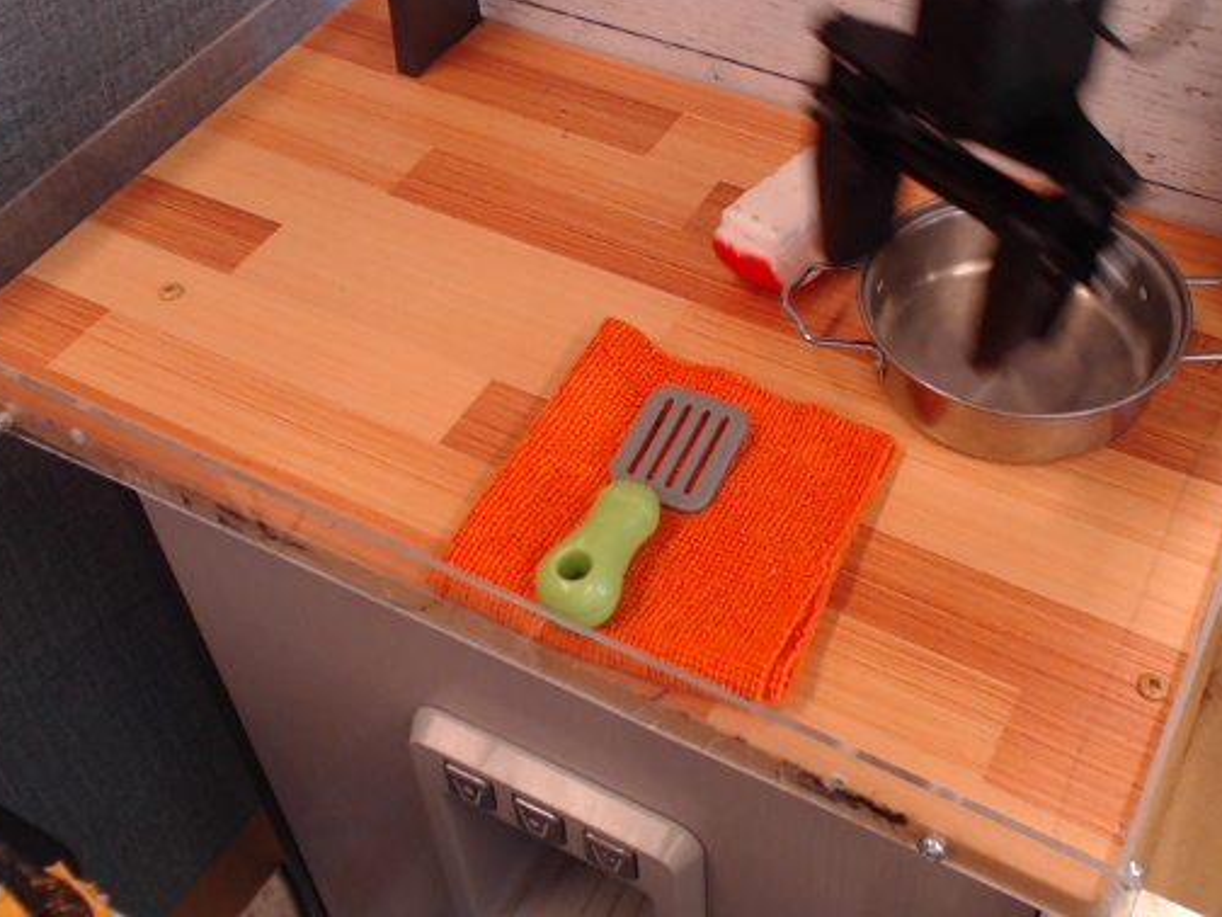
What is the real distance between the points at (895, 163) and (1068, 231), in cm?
5.8
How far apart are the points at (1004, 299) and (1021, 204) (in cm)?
2.4
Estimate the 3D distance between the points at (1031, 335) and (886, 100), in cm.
7.6
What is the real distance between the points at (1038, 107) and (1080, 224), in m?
0.033
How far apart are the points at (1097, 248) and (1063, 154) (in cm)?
2.4
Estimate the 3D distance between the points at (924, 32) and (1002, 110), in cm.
2.7
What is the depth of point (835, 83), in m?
0.411
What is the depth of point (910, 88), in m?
0.376
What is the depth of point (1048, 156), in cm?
35.6
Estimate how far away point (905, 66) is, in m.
0.388
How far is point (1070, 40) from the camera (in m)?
0.368
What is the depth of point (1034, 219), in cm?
36.1
